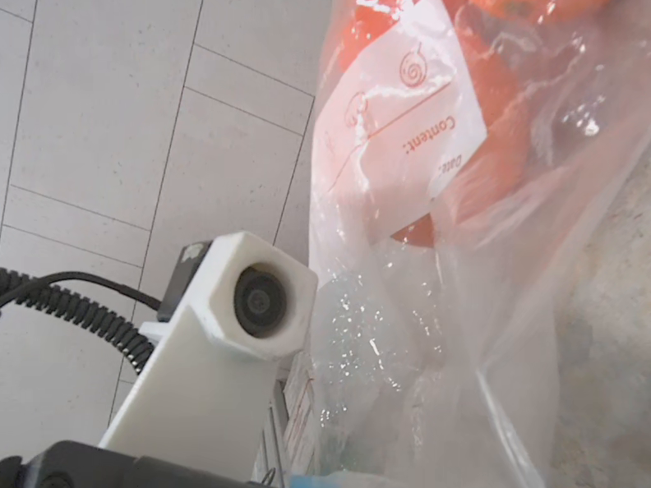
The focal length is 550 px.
What's the distance to the surface at x=237, y=37 from the camera position? Roughly is fine. Reply in plain English.
It's about 594 mm away.
What is the true 3D distance from the surface at x=73, y=222 to the surface at x=237, y=37? Roughly is fine. Reply in plain English.
Estimated: 238 mm.
Tell me the distance between the surface at x=25, y=210 and the surface at x=44, y=131. Roughly is fine. Reply in plain English.
Best guess: 75 mm.
